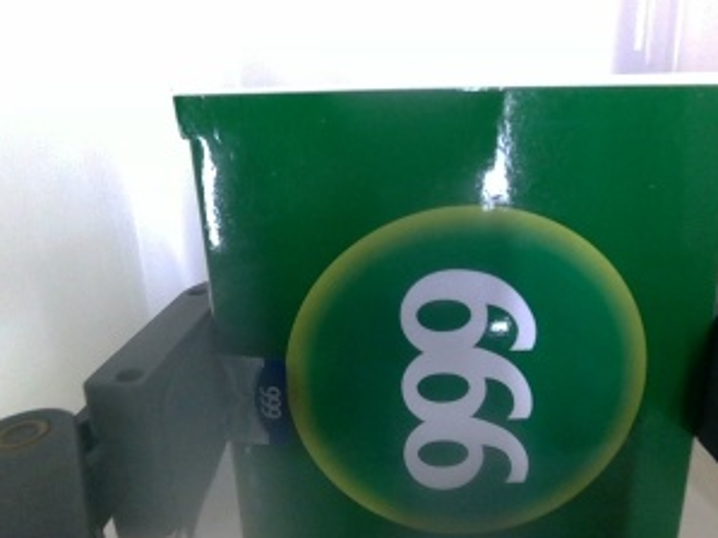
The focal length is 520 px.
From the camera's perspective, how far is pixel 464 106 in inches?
2.59

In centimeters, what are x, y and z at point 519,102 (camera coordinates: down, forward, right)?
(-2.1, 6.5, 2.0)

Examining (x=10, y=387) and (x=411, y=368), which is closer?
(x=411, y=368)

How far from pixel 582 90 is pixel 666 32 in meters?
0.094

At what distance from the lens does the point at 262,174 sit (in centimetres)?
7.2

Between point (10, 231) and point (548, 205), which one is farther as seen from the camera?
point (10, 231)

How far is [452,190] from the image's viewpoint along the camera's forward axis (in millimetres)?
69

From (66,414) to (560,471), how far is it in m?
0.070

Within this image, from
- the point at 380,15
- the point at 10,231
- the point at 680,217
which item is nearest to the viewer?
the point at 680,217

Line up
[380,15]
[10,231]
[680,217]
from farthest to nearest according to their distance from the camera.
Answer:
[10,231] → [380,15] → [680,217]

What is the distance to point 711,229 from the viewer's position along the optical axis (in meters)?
0.067

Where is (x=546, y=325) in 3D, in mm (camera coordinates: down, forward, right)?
(8, 72, 27)

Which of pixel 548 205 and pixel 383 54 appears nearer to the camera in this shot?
pixel 548 205

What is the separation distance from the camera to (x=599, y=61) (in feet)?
0.442

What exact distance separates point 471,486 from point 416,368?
2.2cm

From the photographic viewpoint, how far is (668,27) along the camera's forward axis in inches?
5.11

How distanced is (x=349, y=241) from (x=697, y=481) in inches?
6.47

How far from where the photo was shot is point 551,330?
7.2cm

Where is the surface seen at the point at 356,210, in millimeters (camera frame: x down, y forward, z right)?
(-8, 72, 0)

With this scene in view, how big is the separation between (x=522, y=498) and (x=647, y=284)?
0.038m

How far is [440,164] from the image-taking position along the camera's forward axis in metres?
0.068

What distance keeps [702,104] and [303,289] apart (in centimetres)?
5.8

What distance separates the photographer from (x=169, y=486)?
7.1cm
